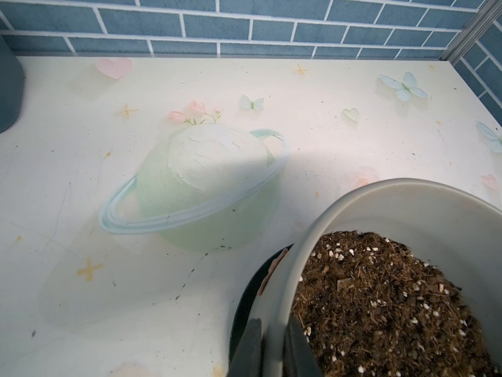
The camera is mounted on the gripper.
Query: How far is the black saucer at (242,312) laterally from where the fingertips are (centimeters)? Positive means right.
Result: -3.3
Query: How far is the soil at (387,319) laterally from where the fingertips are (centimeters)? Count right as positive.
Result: +8.4
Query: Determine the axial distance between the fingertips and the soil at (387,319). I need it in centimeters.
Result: 4.0
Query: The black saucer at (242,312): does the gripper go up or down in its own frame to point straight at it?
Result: down
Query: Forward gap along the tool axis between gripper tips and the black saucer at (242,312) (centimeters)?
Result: 9.7
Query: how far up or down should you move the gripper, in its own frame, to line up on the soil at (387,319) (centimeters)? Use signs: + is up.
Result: -5.5
